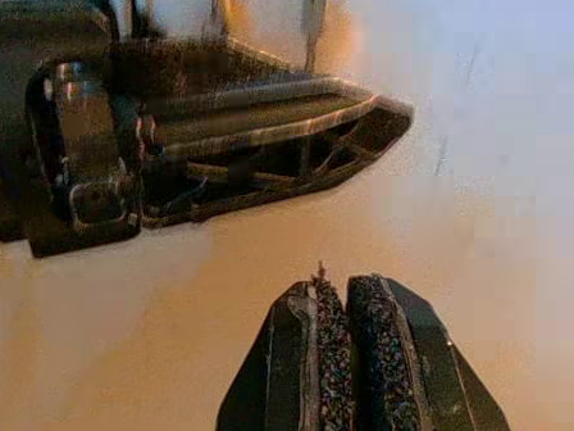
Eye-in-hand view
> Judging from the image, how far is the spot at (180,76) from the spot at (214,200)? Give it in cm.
4.3 cm
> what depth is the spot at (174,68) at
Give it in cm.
13.0 cm
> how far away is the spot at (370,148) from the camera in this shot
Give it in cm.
12.3 cm
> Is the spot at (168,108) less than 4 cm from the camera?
nope
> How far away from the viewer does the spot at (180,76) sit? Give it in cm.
13.0 cm
